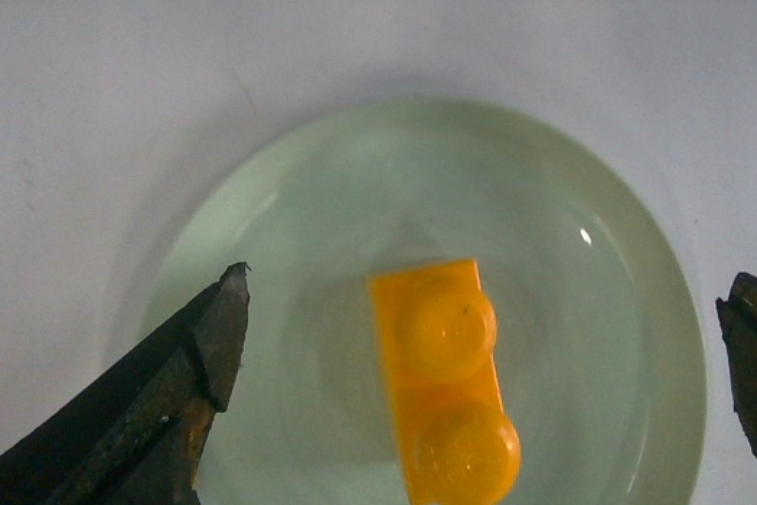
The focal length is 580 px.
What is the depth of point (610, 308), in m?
0.206
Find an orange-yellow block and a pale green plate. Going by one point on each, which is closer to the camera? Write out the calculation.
Orange-yellow block: pixel (434, 312), depth ≈ 14.5 cm
Pale green plate: pixel (379, 188), depth ≈ 19.9 cm
Depths: 14.5 < 19.9
Closer: orange-yellow block
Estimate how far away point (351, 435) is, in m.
0.184
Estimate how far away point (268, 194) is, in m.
0.187
